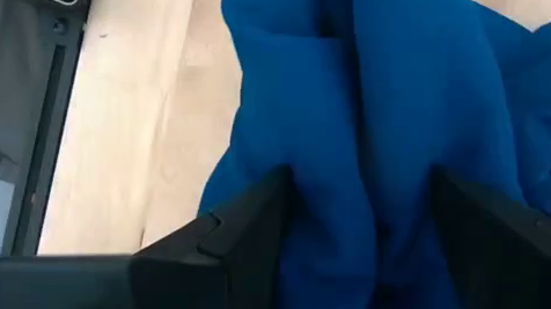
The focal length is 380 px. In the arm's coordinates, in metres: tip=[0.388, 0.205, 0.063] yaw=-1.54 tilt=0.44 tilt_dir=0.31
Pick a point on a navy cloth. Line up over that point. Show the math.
Navy cloth: at (359, 135)
Where the gripper would land: (368, 177)
Gap right in the picture ≈ -0.003 m
Gap up in the picture ≈ 0.012 m
Picture right, in the arm's axes = (cos(yaw), sin(yaw)) = (cos(-1.54), sin(-1.54)) = (0.031, -1.000)
Picture up, in the arm's axes = (-sin(yaw), cos(yaw)) = (1.000, 0.031)
Move = gap right × picture right + gap up × picture up = -0.003 × (0.031, -1.000) + 0.012 × (1.000, 0.031) = (0.012, 0.003) m
New position = tip + move = (0.388, 0.205) + (0.012, 0.003) = (0.400, 0.208) m
Length of the move = √(0.012² + 0.003²) = 0.012 m
Lined up before the move (within 0.02 m)? 0.012 < 0.02, so yes
